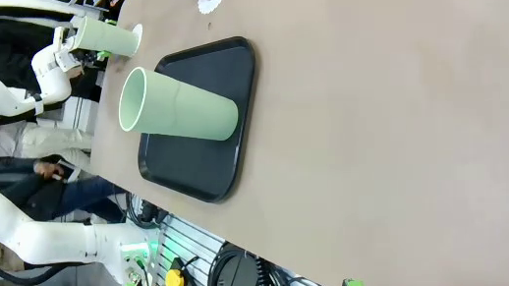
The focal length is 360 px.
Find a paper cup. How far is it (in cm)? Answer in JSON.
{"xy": [157, 103], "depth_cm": 43.0}
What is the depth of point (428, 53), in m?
0.305
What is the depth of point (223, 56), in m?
0.571
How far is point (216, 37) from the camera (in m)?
0.594
